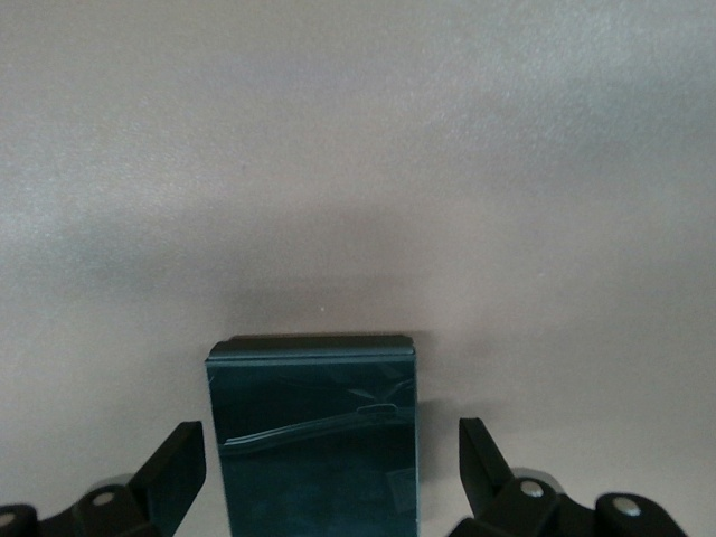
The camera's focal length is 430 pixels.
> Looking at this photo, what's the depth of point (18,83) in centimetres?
13.9 centimetres
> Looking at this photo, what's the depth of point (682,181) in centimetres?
13.9 centimetres
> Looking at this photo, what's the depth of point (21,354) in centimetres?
16.1 centimetres
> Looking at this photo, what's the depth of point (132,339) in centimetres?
15.8 centimetres
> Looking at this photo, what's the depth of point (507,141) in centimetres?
13.8 centimetres
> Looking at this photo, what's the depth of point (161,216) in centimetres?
14.7 centimetres
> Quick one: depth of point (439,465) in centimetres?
16.7 centimetres
